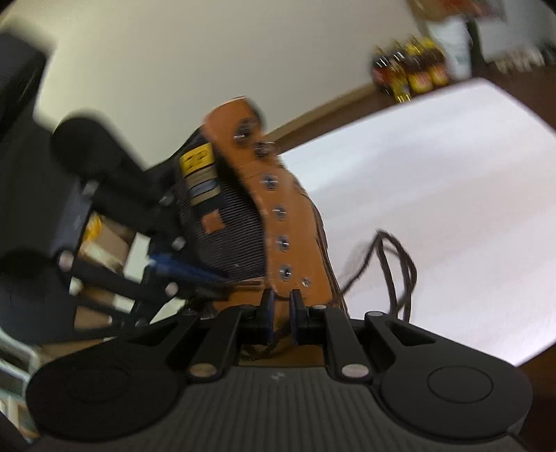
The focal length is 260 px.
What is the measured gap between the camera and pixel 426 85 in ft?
4.014

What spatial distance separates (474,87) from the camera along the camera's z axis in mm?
296

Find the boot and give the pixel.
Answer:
(288, 223)

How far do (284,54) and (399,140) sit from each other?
1356 millimetres

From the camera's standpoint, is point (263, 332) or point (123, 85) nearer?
point (263, 332)

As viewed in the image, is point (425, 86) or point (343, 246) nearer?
point (343, 246)

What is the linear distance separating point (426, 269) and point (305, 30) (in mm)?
1569

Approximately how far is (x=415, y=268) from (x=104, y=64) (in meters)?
1.782

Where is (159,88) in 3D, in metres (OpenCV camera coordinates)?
(-0.718, -0.891, 1.282)

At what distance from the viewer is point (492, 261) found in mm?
175

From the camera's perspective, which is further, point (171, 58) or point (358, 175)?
point (171, 58)

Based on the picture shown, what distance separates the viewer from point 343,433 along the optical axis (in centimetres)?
3.7

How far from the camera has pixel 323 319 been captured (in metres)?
0.092

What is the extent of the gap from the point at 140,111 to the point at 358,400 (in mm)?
1783

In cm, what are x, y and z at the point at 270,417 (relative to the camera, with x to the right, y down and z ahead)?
(-0.1, 3.6, 4.2)

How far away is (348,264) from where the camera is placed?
25.9cm

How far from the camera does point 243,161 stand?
0.143 m

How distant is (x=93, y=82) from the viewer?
3.609 feet
